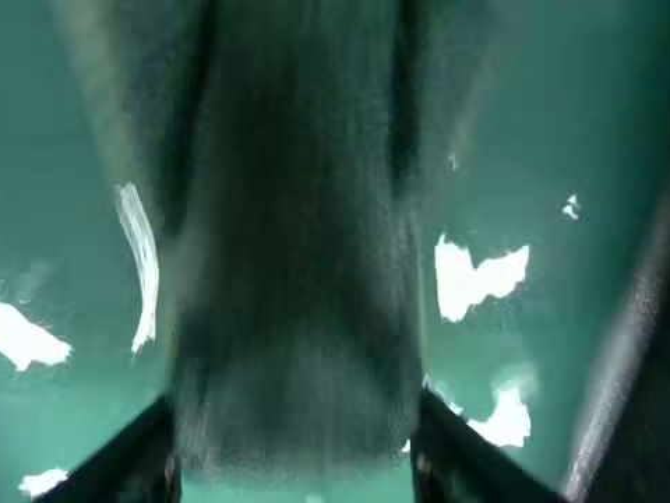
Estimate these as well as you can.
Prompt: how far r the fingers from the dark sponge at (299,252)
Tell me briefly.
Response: The fingertips are 0.036 m from the dark sponge at (299,252).

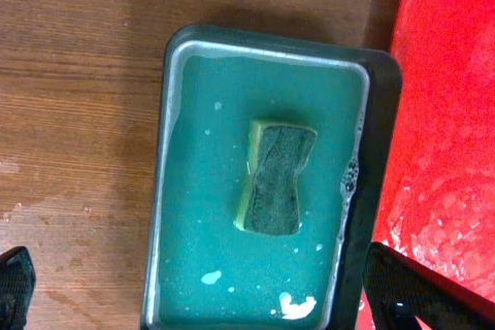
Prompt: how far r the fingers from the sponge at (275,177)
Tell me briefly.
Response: The fingertips are 0.196 m from the sponge at (275,177).

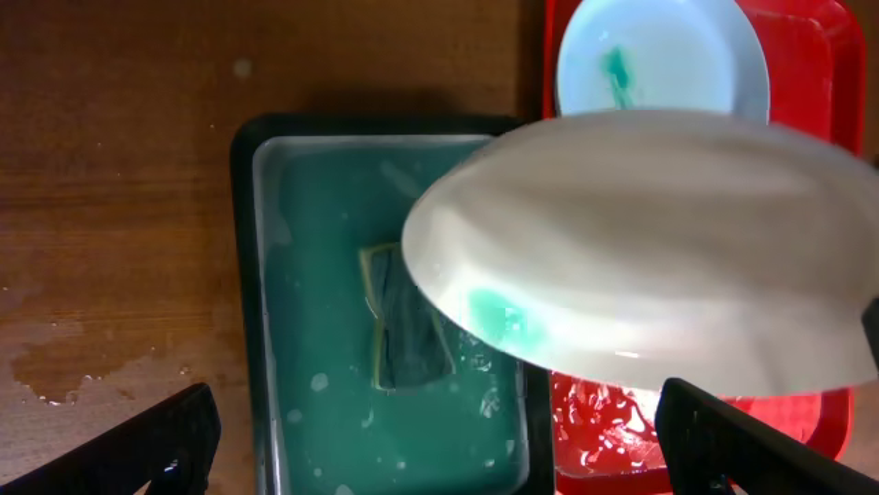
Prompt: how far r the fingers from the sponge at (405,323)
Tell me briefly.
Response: The fingertips are 0.201 m from the sponge at (405,323).

